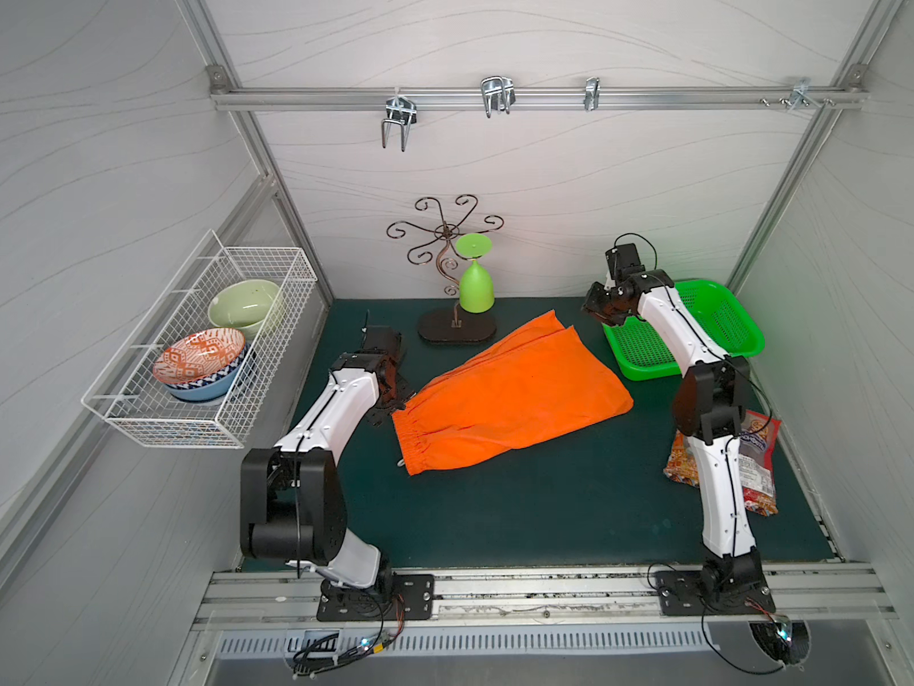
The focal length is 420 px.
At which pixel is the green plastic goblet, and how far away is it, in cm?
(477, 294), 94.0 cm
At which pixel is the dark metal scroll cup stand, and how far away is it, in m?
(457, 325), 1.150 m
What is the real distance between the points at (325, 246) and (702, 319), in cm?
105.1
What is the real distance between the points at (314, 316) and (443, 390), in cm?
51.4
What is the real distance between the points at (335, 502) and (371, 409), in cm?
17.8
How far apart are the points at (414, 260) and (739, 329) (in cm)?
82.8
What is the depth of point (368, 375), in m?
0.61
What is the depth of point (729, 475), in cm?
64.9
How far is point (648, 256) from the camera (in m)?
0.83
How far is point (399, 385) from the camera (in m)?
0.82
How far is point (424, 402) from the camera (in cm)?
94.9
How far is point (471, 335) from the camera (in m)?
1.12
